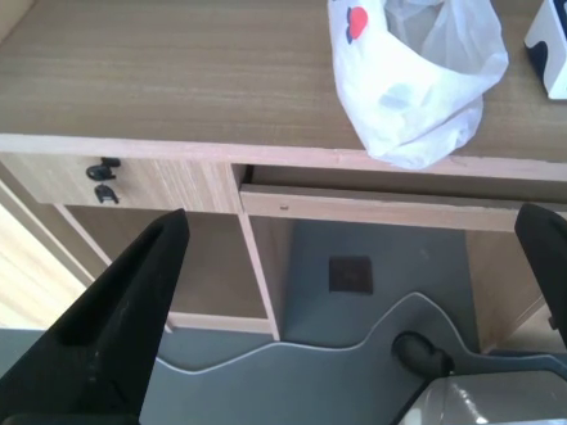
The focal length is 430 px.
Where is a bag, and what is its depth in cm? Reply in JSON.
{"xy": [412, 87], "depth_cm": 35.8}
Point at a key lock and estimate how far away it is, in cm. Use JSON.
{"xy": [98, 172], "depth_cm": 49.4}
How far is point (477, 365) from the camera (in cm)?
102.8
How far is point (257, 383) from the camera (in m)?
1.014
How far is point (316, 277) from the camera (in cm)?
115.9
